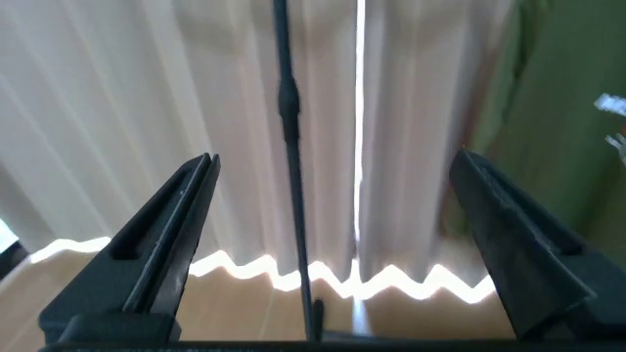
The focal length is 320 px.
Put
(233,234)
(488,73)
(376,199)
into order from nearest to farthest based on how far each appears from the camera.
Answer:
(488,73), (376,199), (233,234)

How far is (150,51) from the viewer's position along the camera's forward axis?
2.273 feet

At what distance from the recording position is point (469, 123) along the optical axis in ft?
2.139

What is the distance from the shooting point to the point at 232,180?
88.4 cm

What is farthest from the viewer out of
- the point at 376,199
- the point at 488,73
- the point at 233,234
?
the point at 233,234

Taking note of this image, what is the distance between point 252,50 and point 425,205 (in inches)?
21.09

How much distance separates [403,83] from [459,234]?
44.9 cm

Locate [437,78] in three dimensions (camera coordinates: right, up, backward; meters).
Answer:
(0.243, 0.182, -0.596)

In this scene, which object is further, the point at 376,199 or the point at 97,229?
the point at 97,229

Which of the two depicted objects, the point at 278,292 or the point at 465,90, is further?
the point at 278,292

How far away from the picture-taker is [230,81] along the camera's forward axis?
0.689 m

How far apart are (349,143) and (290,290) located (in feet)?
1.945

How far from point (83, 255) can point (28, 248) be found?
239 millimetres

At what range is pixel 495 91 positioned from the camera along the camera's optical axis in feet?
1.951

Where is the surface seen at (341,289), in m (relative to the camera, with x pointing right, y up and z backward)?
(0.103, -0.363, -0.998)

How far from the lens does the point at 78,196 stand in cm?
113.2

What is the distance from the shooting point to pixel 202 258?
115.6cm

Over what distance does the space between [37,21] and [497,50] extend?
38.09 inches

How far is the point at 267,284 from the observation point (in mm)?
1078

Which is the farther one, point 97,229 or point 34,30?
point 97,229

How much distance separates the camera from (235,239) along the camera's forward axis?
1058mm

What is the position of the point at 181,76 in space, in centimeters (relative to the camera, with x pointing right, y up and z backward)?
(-28.8, 22.1, -71.3)

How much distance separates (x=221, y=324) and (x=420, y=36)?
96.1 cm
